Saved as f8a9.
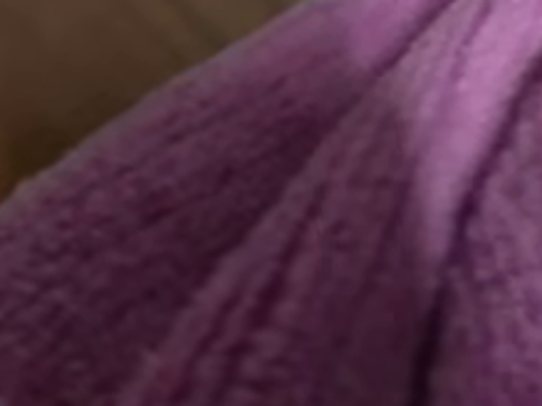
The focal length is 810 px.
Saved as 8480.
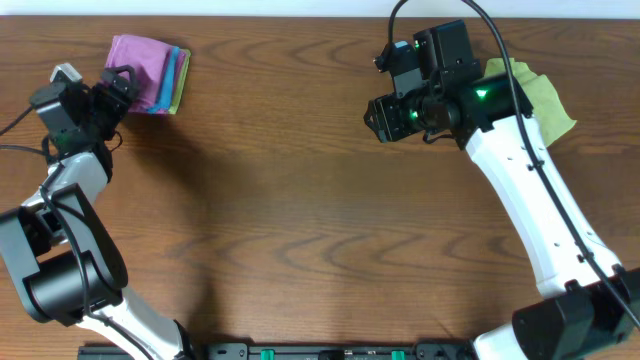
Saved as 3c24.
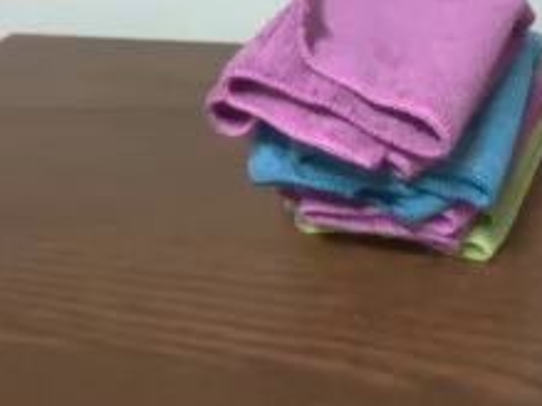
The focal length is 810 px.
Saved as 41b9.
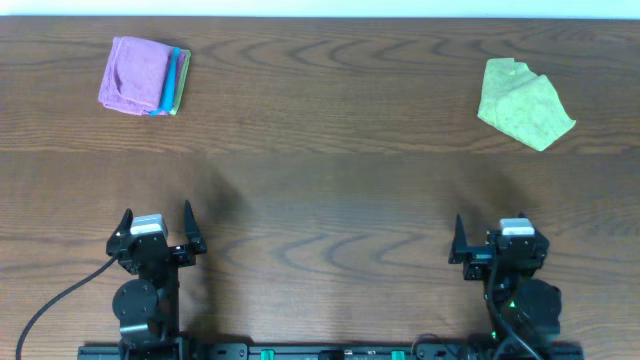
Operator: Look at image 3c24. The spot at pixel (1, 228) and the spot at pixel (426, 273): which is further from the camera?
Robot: The spot at pixel (1, 228).
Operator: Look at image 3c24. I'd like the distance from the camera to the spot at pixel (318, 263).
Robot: Approximately 42.2cm.
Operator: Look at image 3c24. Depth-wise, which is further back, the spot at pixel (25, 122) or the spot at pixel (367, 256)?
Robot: The spot at pixel (25, 122).
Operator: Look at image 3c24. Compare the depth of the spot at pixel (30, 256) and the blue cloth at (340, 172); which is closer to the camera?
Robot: The blue cloth at (340, 172).
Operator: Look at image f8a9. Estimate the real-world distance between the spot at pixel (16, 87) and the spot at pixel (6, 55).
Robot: Approximately 0.9cm.
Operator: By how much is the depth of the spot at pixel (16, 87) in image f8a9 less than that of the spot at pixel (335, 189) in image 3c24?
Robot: 16.7cm.
